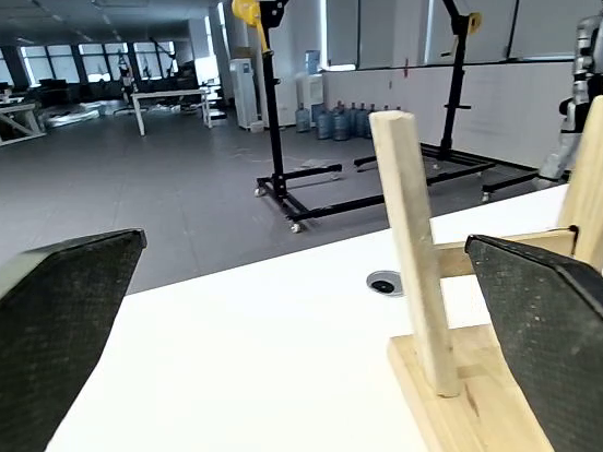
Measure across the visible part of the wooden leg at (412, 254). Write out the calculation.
True size ≈ 2.3 cm
Opposite edges: (399, 257), (434, 251)
Size in the image = √((434 - 399)² + (257 - 251)²) = 36 px
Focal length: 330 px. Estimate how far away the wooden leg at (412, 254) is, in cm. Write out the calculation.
Distance = focal length × true size / size in the image = 330 × 2.3 / 36 = 21.1 cm
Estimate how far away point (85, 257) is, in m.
0.07
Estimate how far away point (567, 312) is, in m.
0.06
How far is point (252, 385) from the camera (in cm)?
29.8
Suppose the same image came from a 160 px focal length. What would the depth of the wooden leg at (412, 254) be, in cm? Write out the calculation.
Distance = focal length × true size / size in the image = 160 × 2.3 / 36 = 10.2 cm
